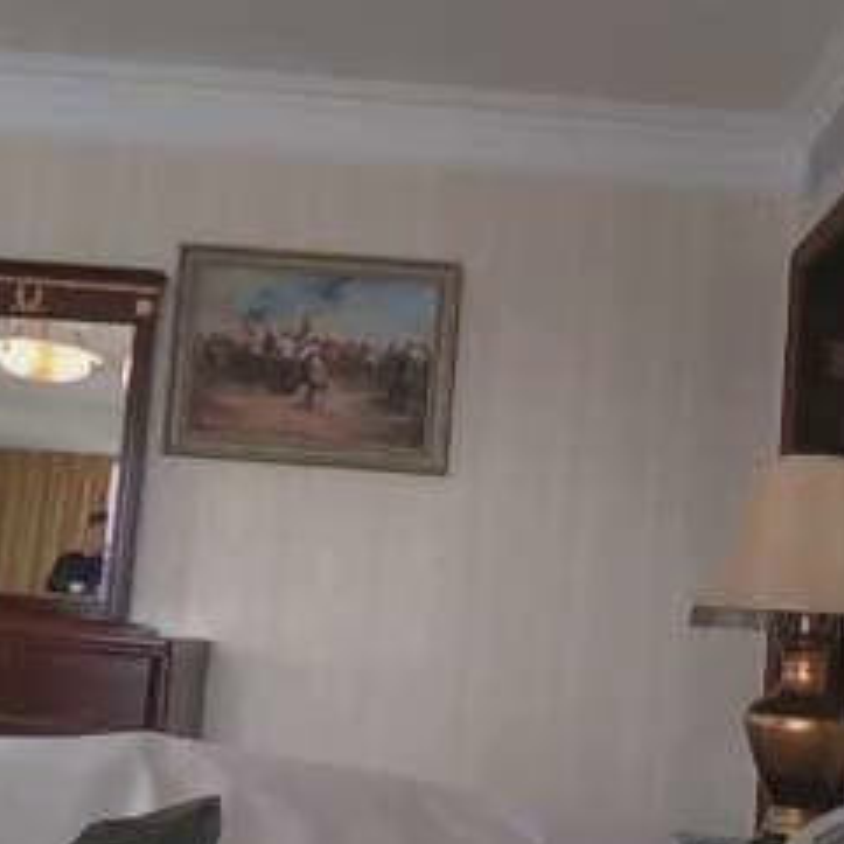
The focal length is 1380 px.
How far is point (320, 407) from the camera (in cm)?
377.6
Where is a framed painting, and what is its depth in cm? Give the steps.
Position in the image: (309, 358)
Edges: (176, 348), (452, 370)
Size in the image = √((452 - 176)² + (370 - 348)²) = 277 px
Physical size ≈ 76.1 cm
Depth = focal length × physical size / size in the image = 1380 × 76.1 / 277 = 379.1 cm
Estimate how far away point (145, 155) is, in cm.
383.8
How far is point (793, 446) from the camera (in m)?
3.65
